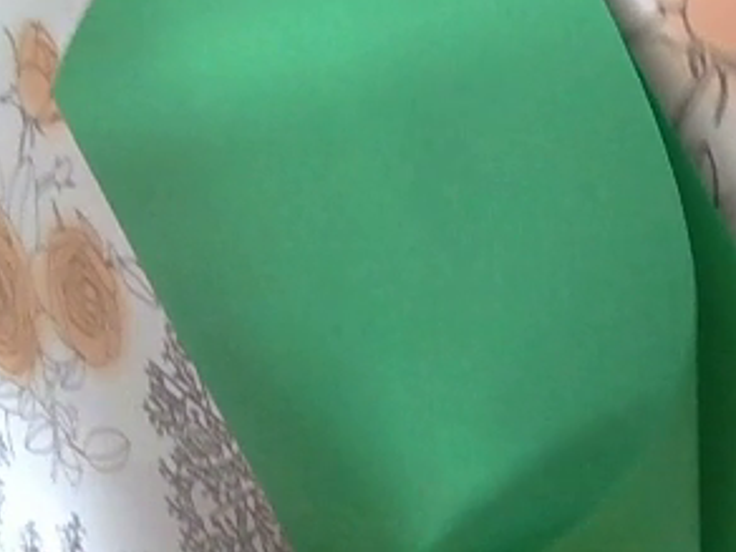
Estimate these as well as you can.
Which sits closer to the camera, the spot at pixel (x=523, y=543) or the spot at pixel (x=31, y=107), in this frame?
the spot at pixel (x=523, y=543)
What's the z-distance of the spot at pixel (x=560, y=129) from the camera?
approximately 98 millimeters
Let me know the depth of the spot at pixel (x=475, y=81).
approximately 105 millimeters
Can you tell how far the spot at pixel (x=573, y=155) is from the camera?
approximately 97 millimeters
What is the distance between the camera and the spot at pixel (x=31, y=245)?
approximately 205 millimeters
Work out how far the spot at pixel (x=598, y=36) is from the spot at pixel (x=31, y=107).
approximately 129 millimeters
